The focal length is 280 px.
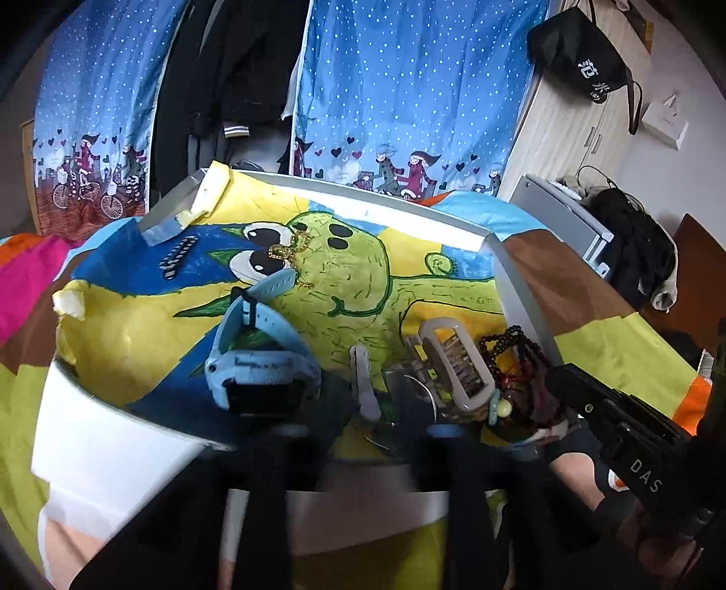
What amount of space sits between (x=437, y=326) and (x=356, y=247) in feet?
0.409

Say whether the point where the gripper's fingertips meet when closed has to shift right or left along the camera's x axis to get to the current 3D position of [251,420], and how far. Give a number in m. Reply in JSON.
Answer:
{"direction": "left", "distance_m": 0.056}

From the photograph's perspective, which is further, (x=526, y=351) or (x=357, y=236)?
(x=357, y=236)

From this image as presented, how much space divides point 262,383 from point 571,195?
1.067 meters

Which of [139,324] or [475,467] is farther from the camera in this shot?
[139,324]

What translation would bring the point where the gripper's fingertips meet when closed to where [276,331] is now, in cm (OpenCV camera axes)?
(-5.1, -2.0, 2.5)

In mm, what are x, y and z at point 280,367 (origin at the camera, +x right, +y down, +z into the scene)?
(-37, 27, 117)

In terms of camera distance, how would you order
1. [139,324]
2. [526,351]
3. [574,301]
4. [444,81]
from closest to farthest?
[139,324]
[526,351]
[574,301]
[444,81]

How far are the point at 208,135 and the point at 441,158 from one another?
0.663m

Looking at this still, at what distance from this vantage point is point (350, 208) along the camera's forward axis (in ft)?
0.942

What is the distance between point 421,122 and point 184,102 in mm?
641

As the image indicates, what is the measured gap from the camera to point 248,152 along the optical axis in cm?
97.5

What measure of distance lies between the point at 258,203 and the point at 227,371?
0.674 ft

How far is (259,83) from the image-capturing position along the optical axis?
1.758 feet

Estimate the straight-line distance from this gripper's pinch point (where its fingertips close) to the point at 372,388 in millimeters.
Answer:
34

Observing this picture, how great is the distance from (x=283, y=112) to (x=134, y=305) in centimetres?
79.4

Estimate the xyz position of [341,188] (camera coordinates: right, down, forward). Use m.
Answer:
(-0.025, -0.124, 0.275)

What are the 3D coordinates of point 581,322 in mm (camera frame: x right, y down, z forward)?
(268, 21, 267)

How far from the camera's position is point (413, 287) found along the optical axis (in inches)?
9.62

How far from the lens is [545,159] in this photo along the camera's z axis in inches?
29.70

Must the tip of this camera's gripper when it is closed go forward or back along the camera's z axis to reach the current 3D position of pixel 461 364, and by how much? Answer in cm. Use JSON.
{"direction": "forward", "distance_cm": 3.1}

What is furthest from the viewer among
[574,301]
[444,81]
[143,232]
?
[444,81]

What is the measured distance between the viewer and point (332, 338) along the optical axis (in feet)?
0.609

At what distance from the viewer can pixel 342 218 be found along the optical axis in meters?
0.286

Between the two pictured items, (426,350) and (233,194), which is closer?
(426,350)

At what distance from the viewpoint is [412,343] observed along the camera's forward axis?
6.75 inches

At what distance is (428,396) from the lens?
0.151 m
